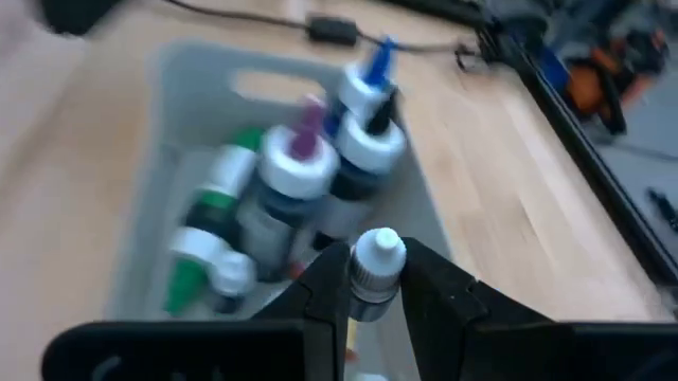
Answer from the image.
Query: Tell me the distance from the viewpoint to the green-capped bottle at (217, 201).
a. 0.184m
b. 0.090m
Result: a
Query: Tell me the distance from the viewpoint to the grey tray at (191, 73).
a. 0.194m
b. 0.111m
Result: a
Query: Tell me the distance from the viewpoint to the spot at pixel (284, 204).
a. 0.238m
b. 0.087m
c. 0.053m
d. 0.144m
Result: d
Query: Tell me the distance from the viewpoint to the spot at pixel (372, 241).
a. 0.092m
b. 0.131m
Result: a
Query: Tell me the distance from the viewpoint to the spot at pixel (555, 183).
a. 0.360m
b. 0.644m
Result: a
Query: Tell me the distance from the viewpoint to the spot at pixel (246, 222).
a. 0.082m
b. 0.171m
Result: b
